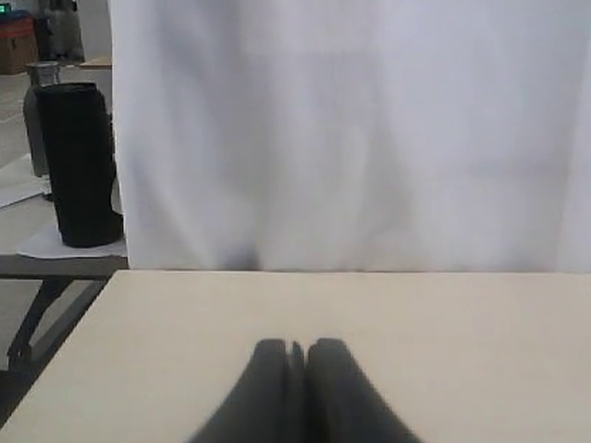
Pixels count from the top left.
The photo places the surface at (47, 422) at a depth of 0.484 m.
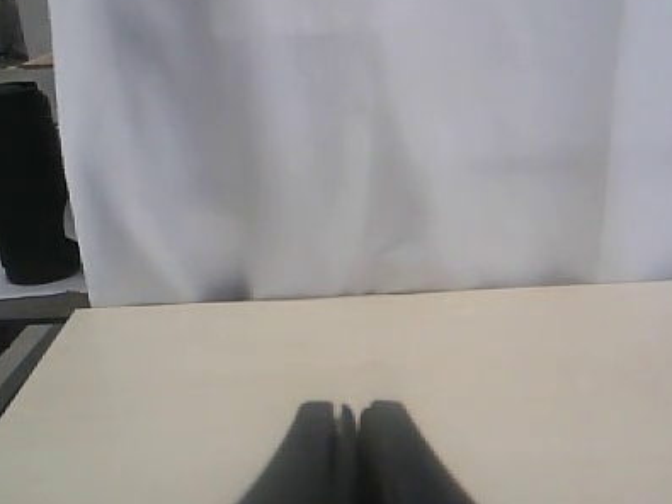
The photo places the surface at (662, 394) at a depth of 0.524 m.
